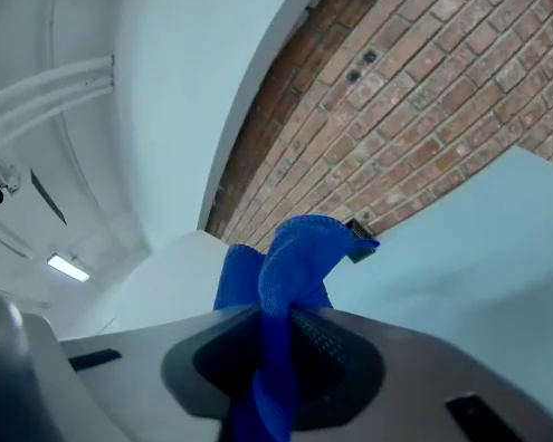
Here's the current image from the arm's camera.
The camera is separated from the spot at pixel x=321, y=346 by 7 centimeters.
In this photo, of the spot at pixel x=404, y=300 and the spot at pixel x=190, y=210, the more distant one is the spot at pixel x=190, y=210.
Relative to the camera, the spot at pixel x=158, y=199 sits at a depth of 131 centimeters.
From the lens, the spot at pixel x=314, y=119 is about 50 centimeters away.
